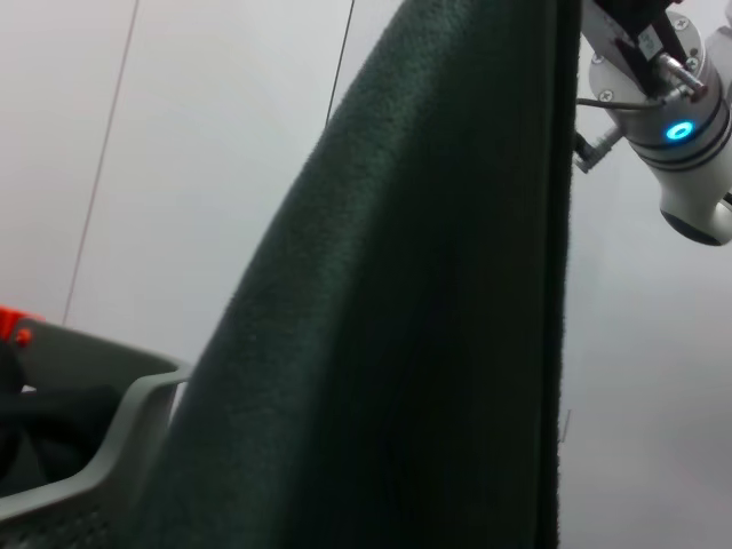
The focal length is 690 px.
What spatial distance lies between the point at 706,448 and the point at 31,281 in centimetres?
74.7

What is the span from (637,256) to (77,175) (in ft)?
2.03

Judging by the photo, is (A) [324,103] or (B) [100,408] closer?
(B) [100,408]

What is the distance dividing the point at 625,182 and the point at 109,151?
0.58 metres

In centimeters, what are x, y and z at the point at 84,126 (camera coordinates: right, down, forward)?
(-21.4, -11.8, 54.9)

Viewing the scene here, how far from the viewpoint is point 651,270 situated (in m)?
0.83

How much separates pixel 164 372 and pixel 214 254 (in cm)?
39.2

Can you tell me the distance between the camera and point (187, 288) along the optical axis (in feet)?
2.30

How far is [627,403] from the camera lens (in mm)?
829

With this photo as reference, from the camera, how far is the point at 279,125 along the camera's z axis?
2.624 ft

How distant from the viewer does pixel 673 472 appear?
83.0cm

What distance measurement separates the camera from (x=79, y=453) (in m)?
0.28

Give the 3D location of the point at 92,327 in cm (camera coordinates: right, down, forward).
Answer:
(-22.4, 4.2, 59.2)

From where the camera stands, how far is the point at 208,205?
0.71 m

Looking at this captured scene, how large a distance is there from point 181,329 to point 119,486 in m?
0.45

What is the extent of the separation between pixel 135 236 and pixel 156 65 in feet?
0.49

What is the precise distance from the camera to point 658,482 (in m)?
0.83

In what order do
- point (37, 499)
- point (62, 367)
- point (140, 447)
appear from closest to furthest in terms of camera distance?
point (37, 499) < point (140, 447) < point (62, 367)

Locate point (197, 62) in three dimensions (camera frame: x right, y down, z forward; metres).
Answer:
(-0.150, -0.201, 0.655)

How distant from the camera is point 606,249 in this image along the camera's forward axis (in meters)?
0.83

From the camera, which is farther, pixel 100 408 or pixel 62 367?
pixel 62 367

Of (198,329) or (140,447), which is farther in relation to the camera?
(198,329)

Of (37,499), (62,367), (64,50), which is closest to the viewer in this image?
(37,499)
